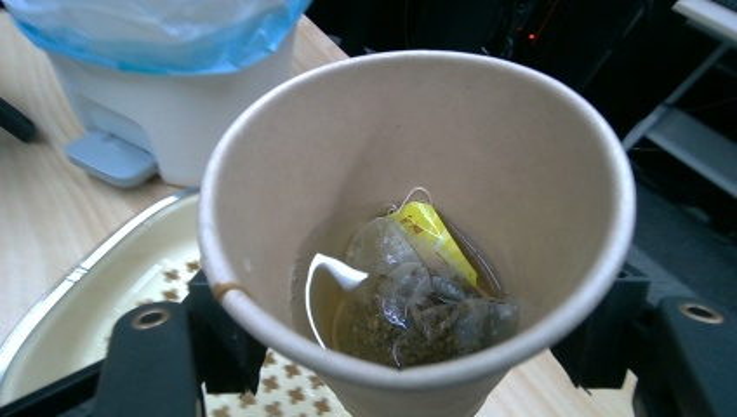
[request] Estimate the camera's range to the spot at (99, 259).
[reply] 15.9 cm
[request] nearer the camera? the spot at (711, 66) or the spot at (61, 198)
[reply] the spot at (61, 198)
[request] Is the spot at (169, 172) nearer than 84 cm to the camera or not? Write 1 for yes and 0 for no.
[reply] 1
